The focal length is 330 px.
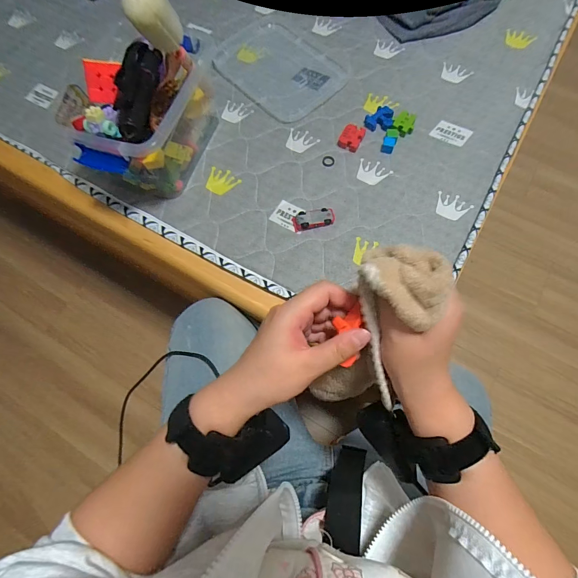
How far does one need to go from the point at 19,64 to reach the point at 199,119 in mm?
475

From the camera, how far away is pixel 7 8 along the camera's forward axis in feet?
2.633

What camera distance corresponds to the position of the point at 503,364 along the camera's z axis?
0.949 m

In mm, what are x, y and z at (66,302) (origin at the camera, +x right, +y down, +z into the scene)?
(-714, 44, 1077)

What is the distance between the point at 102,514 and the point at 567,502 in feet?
3.642

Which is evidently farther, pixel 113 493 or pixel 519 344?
pixel 519 344

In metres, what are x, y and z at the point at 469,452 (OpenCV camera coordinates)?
(0.134, 0.121, 0.249)

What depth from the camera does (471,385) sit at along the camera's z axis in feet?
1.842

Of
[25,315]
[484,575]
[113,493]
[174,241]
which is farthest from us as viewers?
[25,315]

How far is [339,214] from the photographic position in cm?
60.6

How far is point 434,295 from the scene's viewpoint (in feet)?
0.694

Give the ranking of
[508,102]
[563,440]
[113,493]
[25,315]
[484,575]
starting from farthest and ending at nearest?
[25,315]
[563,440]
[508,102]
[113,493]
[484,575]

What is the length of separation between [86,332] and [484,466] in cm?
110.8

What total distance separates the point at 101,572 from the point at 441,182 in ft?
2.260

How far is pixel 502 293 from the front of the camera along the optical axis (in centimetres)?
101.0

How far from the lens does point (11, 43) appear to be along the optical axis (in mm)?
769

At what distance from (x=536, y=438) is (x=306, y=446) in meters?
0.809

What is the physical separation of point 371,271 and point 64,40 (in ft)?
3.153

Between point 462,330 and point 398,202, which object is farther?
point 462,330

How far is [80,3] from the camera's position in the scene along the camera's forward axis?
2.645 ft

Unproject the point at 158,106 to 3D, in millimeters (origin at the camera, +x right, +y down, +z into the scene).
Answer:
(-209, -294, 538)

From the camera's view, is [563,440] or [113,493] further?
[563,440]

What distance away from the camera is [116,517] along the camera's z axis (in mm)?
252
